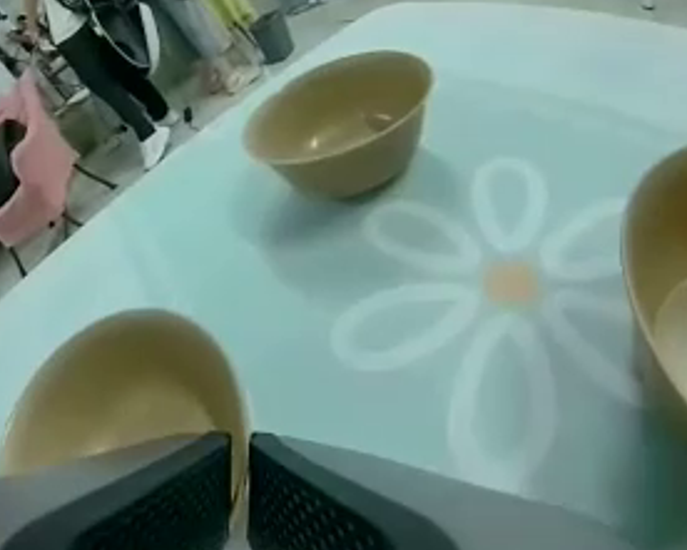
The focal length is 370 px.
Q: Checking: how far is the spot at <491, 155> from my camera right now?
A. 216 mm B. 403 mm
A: A
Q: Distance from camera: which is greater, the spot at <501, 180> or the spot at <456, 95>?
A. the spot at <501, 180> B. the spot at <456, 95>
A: B
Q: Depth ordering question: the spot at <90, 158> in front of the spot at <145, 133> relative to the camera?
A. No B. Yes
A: A
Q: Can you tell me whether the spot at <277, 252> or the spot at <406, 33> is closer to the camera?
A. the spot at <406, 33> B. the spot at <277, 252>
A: B
